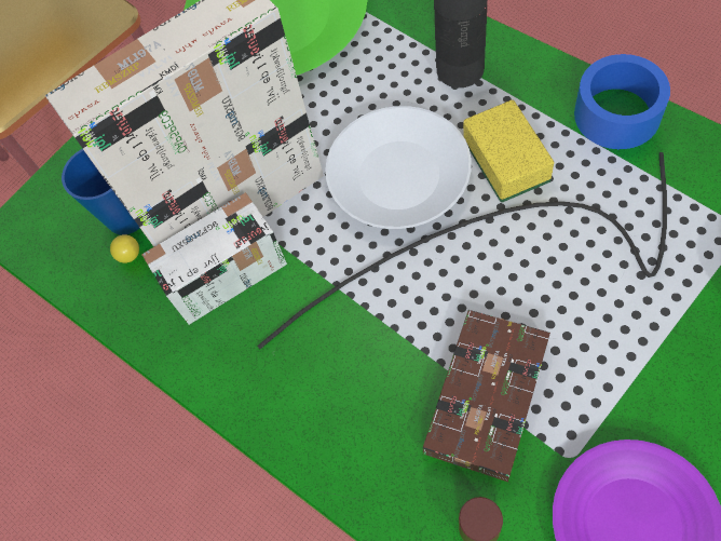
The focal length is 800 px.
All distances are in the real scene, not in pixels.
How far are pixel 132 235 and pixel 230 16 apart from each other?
0.337 meters

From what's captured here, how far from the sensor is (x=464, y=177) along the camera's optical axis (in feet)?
2.990

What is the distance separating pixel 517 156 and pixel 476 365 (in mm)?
249

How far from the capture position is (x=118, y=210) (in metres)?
0.899

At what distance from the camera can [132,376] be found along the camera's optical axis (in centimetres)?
190.7

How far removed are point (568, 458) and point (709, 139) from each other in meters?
0.415

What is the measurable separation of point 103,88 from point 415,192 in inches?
14.81

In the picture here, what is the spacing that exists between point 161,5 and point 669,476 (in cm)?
216.0

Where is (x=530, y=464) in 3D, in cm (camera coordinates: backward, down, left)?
(-78.2, 19.2, -16.8)

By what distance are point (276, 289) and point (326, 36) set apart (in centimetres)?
36.3

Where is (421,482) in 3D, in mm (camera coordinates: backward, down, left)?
(-786, 210, -60)

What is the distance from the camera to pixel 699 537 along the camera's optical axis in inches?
28.56

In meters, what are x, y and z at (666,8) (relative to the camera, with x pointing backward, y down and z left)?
(-2.226, -0.726, -0.847)

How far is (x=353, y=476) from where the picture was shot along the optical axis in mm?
796

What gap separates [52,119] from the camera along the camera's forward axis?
2291 millimetres

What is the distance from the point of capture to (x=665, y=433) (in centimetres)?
78.1

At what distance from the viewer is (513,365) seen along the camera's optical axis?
31.51 inches

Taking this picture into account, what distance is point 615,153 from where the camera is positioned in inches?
36.60
